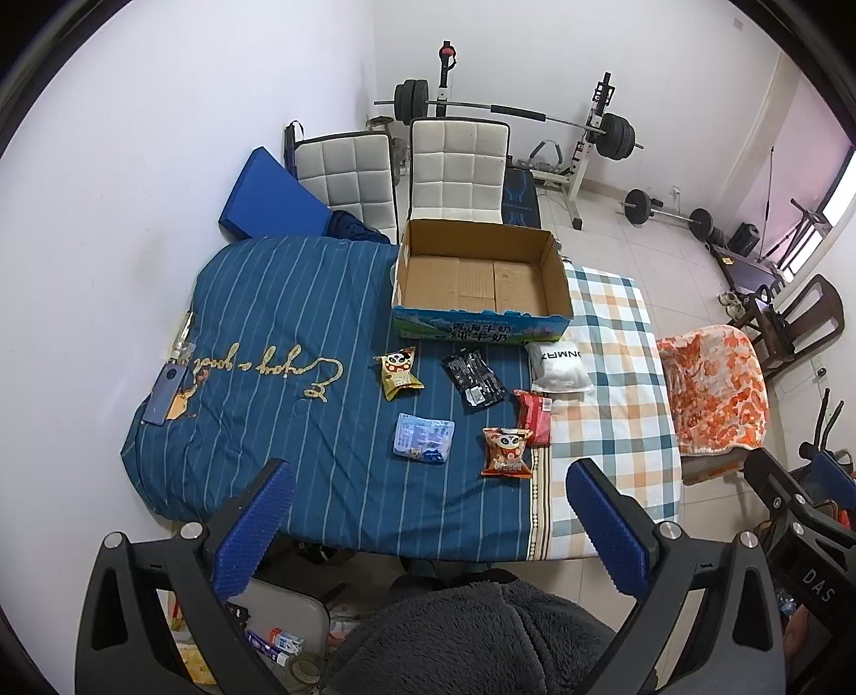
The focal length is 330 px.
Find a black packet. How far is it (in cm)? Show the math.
Position in the image: (475, 379)
Opposite edges: (459, 353), (491, 406)
Apparent span = sqrt((491 - 459)^2 + (406 - 353)^2) = 62 px
True span ≈ 12.0 cm
Depth = focal length * true span / apparent span = 330 * 12.0 / 62 = 63.9 cm
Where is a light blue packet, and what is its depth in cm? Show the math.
Position in the image: (422, 438)
Opposite edges: (394, 434), (451, 444)
Apparent span = sqrt((451 - 394)^2 + (444 - 434)^2) = 58 px
True span ≈ 9.7 cm
Depth = focal length * true span / apparent span = 330 * 9.7 / 58 = 55.2 cm
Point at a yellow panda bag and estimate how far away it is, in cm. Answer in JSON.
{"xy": [398, 371], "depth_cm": 59.5}
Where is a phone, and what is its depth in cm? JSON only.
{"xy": [167, 394], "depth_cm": 54.9}
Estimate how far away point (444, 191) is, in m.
1.271
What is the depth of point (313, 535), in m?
0.483
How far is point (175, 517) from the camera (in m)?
0.500
